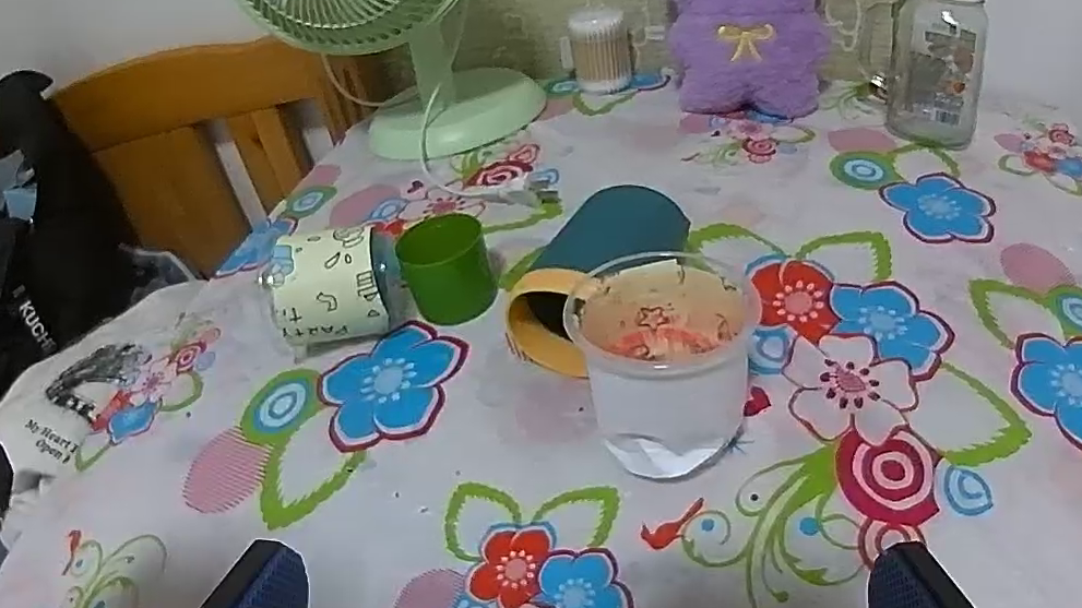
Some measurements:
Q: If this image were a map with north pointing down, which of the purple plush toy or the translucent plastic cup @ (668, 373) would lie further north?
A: The translucent plastic cup
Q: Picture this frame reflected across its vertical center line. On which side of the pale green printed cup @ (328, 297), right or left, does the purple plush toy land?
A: Left
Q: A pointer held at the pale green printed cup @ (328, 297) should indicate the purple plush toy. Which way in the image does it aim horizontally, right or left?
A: Right
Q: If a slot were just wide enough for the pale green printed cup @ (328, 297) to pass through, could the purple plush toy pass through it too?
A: No
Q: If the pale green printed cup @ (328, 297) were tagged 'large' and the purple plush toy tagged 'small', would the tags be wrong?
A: Yes
